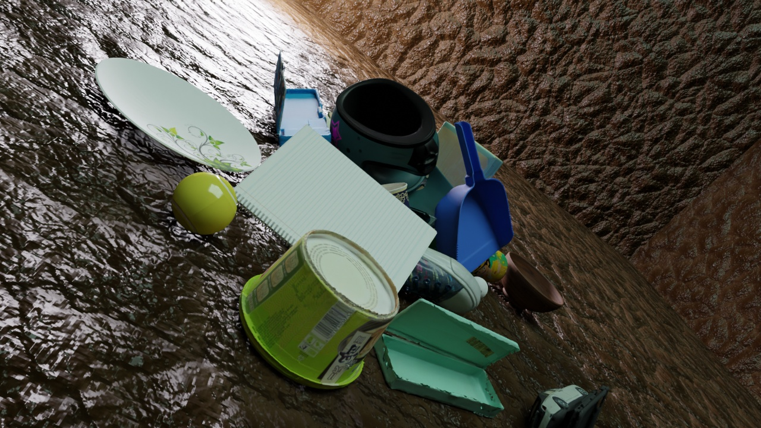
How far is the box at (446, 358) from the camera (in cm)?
65.0
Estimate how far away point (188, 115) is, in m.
0.706
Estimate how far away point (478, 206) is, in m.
0.897
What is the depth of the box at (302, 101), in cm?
100.7
